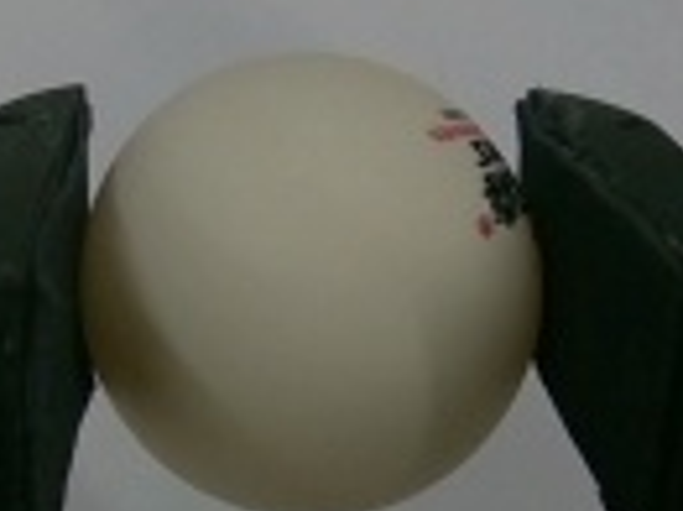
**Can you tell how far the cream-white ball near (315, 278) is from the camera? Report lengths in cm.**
Roughly 8.6 centimeters from the viewpoint.

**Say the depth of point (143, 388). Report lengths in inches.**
Maybe 3.6 inches.

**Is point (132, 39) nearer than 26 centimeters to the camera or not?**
Yes

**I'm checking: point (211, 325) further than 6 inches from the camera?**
No

